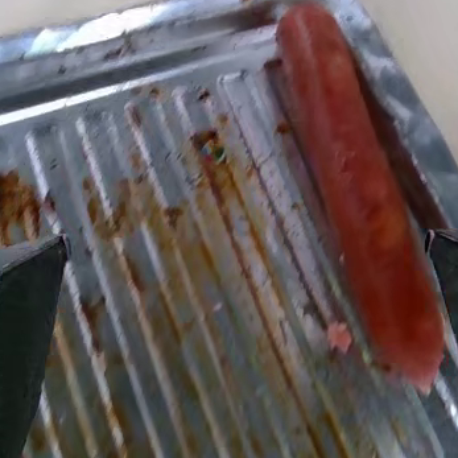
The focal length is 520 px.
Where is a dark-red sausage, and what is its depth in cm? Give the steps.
Location: (359, 188)
Edge pixels: (295, 3), (428, 391)
Size in pixels = sqrt((428 - 295)^2 + (391 - 3)^2) = 410 px
Physical size ≈ 11.4 cm
Distance from the camera = focal length * physical size / size in pixels = 520 * 11.4 / 410 = 14.5 cm
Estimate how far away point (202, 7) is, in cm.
15.7
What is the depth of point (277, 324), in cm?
13.8
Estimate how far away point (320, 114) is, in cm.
14.2
